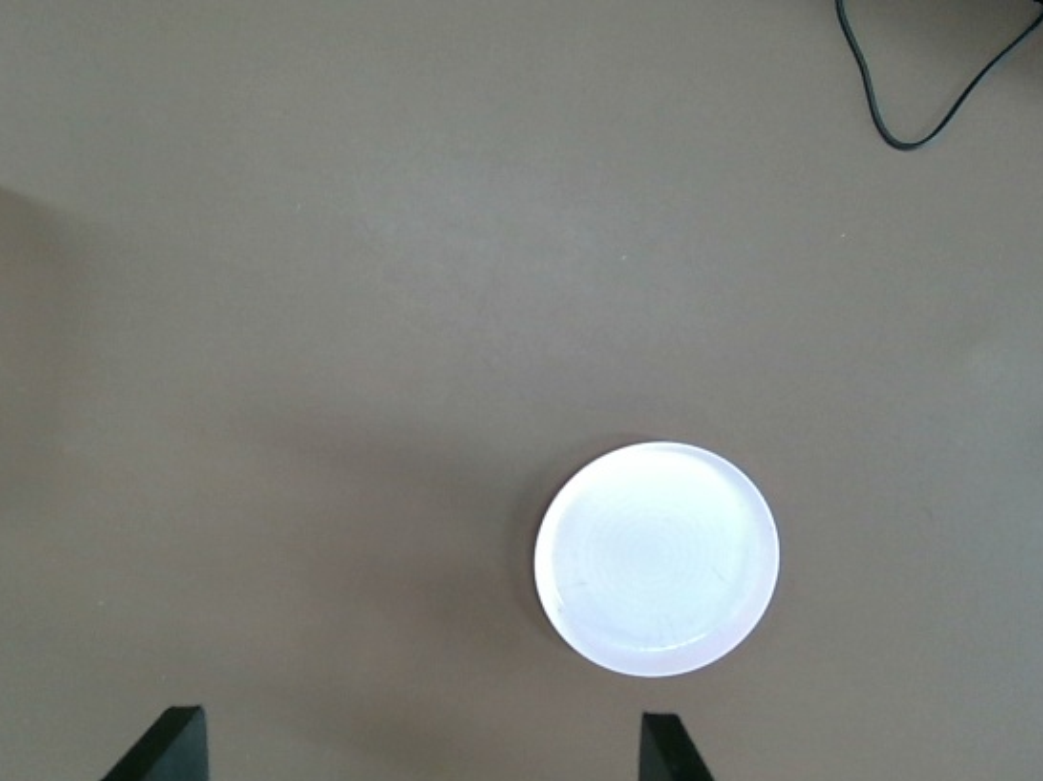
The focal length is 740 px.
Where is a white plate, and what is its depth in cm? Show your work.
Location: (658, 543)
Opposite edges: (535, 559), (778, 559)
Size in the image = 778 − 535 = 243 px
Physical size ≈ 18.5 cm
Distance from the camera = focal length × physical size ÷ size in the image = 740 × 18.5 ÷ 243 = 56.3 cm
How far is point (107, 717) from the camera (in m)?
0.61
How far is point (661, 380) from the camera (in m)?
0.56
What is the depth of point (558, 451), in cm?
56.5
